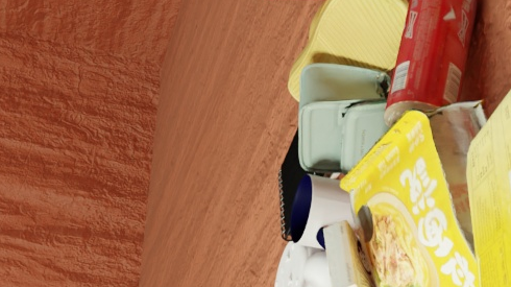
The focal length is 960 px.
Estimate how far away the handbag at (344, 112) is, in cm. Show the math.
Endpoints: (343, 64), (343, 173)
Real size ≈ 12.1 cm
Size in pixels = 173 - 64 = 109 px
Depth = focal length · real size / size in pixels = 960 · 12.1 / 109 = 106.6 cm
